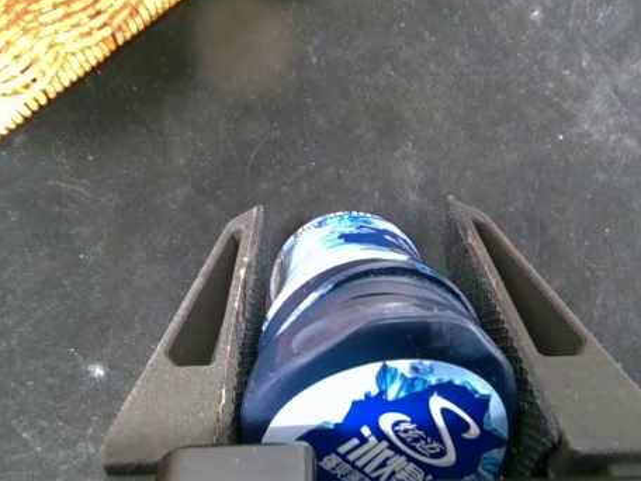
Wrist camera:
The spot at pixel <158, 251> appears at a camera distance of 0.15m.
Measured from the camera, the spot at pixel <30, 405> is 0.13m away.
In camera coordinates, the spot at pixel <623, 14> has a depth of 0.20m.
The spot at pixel <568, 117> and the spot at pixel <146, 13> sit about 0.17m from each other.
In camera coordinates, the spot at pixel <153, 159> has a depth of 0.15m.
Measured from the camera, the farther of the spot at pixel <146, 13> and the spot at pixel <568, 117> is the spot at pixel <568, 117>.
